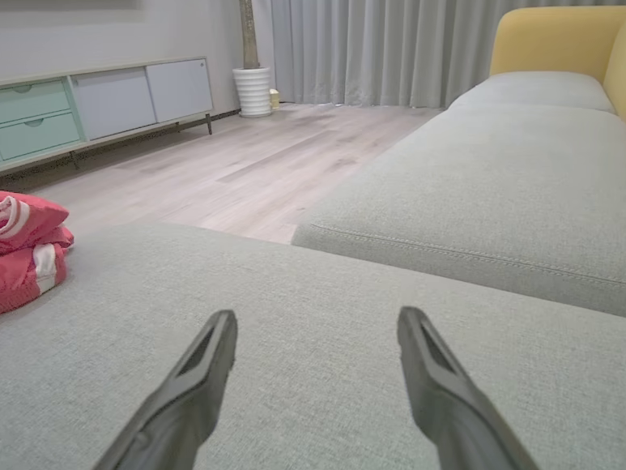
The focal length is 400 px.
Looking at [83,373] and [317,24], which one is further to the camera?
[317,24]

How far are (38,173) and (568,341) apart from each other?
8.999ft

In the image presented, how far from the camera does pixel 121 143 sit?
287.8 centimetres

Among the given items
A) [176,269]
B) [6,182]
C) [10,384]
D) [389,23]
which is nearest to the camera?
[10,384]

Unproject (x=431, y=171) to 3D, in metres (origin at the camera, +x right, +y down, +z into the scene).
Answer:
(0.204, -0.108, 0.711)

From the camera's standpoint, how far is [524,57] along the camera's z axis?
2.455 meters

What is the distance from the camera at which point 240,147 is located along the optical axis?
2.589 metres

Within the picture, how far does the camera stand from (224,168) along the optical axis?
2.183m

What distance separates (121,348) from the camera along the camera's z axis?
0.982ft

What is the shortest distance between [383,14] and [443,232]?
3.568 meters

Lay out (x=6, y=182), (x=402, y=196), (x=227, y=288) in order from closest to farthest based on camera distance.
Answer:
(x=227, y=288), (x=402, y=196), (x=6, y=182)

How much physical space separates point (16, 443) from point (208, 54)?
3.534 m

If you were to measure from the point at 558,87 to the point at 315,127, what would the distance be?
1.663 meters

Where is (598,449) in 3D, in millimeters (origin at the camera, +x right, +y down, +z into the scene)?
(155, 115, 198)

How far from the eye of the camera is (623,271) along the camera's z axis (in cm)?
45.2

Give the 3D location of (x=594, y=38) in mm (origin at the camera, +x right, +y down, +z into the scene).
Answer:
(1489, -1038, 2214)

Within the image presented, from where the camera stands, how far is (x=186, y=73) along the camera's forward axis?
2709 millimetres

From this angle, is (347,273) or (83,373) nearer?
(83,373)

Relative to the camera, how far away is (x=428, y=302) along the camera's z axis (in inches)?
13.68

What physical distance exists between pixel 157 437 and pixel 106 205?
1.909 m

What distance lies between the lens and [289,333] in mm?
303

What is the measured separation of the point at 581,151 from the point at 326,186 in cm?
114.5

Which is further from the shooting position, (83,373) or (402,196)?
(402,196)
